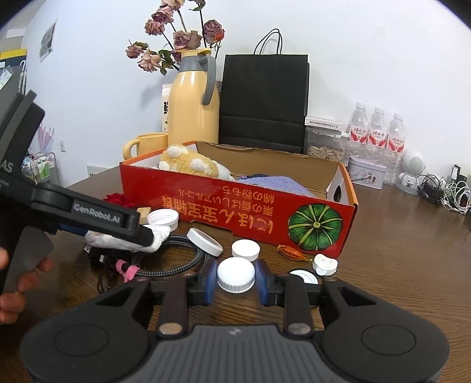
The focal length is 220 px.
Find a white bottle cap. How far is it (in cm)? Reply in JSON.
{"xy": [246, 249], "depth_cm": 23.2}
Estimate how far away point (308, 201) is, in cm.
21.4
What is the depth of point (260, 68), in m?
0.519
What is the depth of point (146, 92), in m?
0.790
